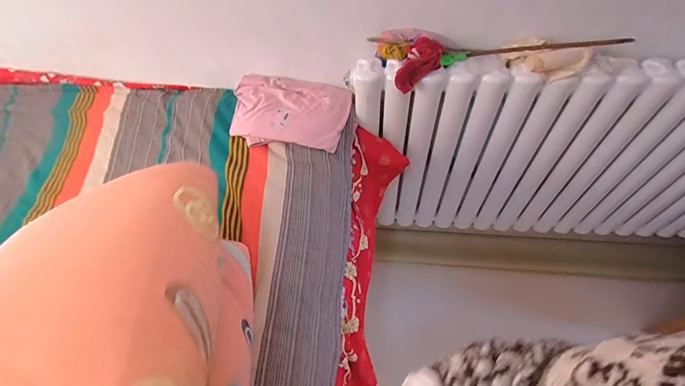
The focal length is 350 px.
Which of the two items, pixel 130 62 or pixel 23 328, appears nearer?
pixel 23 328

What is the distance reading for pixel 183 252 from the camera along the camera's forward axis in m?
0.446

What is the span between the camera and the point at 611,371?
22.5 centimetres

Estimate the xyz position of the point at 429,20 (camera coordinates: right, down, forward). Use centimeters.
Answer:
(26.5, -52.5, 107.3)

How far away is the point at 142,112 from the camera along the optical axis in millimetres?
909

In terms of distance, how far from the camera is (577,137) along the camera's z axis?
890 mm

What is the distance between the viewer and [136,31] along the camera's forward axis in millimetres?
841

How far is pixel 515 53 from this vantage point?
2.379 feet

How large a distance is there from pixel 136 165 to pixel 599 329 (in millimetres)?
1645

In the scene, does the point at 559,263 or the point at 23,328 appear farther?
the point at 559,263

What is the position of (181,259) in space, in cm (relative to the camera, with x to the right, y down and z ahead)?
(-19.9, 8.3, 43.7)

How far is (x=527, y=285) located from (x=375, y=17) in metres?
1.142

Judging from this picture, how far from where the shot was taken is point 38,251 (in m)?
0.468

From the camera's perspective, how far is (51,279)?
43.0cm

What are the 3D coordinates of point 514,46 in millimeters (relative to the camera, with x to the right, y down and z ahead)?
(359, -305, 735)

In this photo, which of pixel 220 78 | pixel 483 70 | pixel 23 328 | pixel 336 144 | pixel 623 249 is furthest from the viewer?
pixel 623 249

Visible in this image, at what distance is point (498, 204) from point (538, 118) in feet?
1.218

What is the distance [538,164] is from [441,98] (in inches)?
16.52

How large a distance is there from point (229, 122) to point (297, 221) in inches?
12.48

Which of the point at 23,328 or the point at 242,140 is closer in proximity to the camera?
the point at 23,328

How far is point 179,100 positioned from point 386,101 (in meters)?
0.534

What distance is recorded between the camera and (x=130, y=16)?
0.818 m

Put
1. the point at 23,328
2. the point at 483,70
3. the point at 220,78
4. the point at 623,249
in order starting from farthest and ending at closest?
1. the point at 623,249
2. the point at 220,78
3. the point at 483,70
4. the point at 23,328
